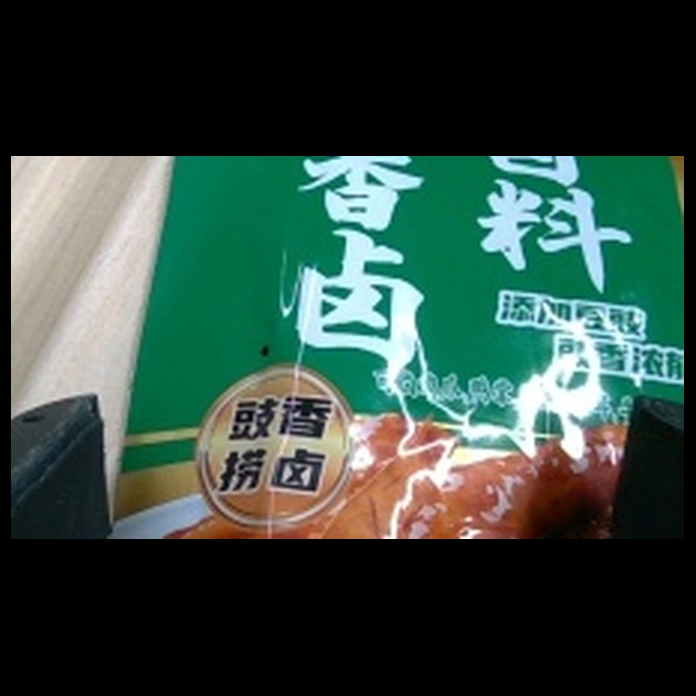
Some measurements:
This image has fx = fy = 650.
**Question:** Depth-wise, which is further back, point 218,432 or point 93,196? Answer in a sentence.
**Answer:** In terms of distance to the camera, between point 218,432 and point 93,196 the larger belongs to point 93,196.

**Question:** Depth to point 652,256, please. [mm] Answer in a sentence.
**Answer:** The depth of point 652,256 is 128 mm.

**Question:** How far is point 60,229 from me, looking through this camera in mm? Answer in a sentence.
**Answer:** In camera coordinates, point 60,229 has a depth of 124 mm.

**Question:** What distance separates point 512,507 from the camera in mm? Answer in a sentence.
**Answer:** Relative to the camera, point 512,507 sits at a depth of 98 mm.

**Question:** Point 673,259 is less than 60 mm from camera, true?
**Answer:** No

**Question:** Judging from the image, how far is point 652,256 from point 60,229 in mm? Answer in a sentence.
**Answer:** The straight-line distance between point 652,256 and point 60,229 is 114 mm.

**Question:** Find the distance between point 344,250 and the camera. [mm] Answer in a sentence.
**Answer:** Looking through the camera, point 344,250 is about 117 mm away.

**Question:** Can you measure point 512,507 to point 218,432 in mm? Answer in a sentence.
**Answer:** The straight-line distance between point 512,507 and point 218,432 is 46 mm.

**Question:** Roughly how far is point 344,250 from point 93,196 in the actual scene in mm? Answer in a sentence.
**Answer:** The vector from point 344,250 to point 93,196 has a length of 53 mm.

